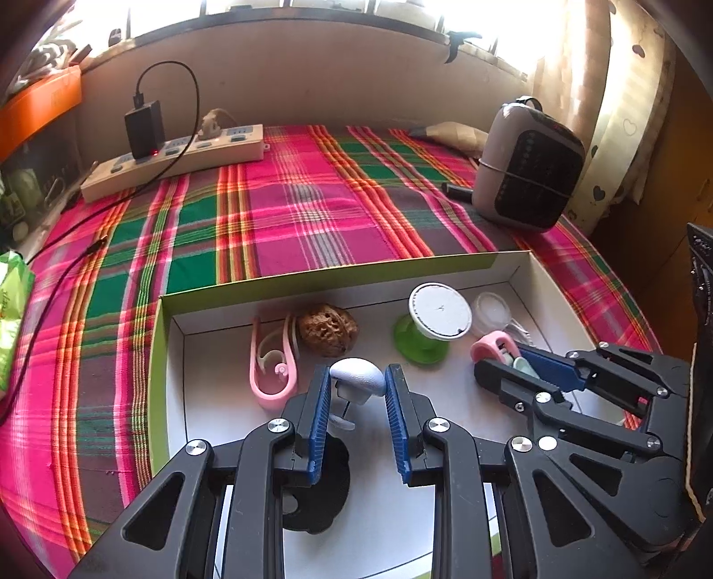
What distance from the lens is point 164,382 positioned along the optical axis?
0.312ft

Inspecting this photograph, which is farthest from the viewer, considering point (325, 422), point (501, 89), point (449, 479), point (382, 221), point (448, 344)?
point (501, 89)

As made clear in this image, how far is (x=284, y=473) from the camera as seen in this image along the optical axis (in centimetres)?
6.5

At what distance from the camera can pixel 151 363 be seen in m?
0.087

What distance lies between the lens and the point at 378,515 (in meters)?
0.096

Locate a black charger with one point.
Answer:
(144,129)

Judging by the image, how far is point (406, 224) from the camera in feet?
0.744

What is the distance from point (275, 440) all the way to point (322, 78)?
48.9 cm

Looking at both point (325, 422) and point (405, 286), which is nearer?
point (325, 422)

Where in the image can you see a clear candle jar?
(490, 312)

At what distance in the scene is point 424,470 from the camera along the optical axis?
0.209 ft

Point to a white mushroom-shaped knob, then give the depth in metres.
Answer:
(359, 379), 0.107 metres

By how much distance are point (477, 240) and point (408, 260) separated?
125mm

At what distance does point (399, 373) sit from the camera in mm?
111

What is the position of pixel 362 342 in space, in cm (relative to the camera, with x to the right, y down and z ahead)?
(0.3, 2.2, 14.9)

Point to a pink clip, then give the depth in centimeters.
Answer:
(272, 365), 11.8 centimeters

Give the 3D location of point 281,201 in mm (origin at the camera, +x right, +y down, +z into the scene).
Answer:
(-65, -89, 222)

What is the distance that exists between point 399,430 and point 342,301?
8.5 cm

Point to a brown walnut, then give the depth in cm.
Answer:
(328, 330), 12.4 cm

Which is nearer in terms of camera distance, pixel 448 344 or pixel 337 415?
pixel 337 415

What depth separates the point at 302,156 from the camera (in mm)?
292

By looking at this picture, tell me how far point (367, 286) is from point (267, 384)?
0.240ft
